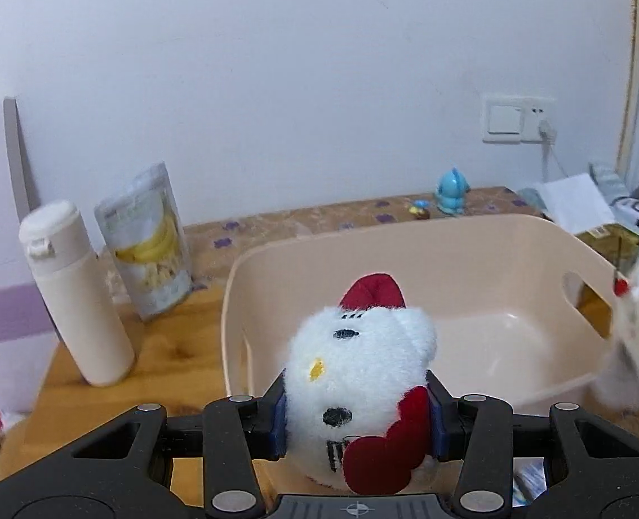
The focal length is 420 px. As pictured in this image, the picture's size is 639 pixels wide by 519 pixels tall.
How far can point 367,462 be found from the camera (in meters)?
0.10

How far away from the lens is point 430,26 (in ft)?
1.93

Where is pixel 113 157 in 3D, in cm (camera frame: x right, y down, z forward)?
(-33.1, -16.4, 60.3)

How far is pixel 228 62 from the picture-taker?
1.872 feet

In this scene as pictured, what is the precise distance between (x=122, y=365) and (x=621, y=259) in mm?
572

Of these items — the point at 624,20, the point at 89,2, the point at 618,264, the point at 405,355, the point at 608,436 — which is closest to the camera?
the point at 608,436

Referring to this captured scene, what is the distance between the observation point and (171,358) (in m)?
0.41

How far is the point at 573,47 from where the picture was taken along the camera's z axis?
2.070 feet

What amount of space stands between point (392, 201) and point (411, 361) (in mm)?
598

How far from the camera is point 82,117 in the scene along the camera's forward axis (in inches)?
21.97

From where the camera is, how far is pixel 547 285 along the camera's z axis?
0.37 m

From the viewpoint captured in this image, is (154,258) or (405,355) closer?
(405,355)

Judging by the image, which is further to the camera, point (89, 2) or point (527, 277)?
point (89, 2)

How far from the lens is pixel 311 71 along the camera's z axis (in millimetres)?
600

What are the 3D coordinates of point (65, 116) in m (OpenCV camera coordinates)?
(-0.405, -0.228, 0.549)

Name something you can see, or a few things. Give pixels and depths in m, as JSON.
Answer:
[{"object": "white cat plush", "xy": [354, 361], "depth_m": 0.119}, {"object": "empty tub", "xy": [473, 271], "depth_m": 0.393}, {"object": "bench", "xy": [95, 400], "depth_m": 0.364}]

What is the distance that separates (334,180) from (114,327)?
439 mm

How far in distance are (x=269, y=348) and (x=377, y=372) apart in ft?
0.91
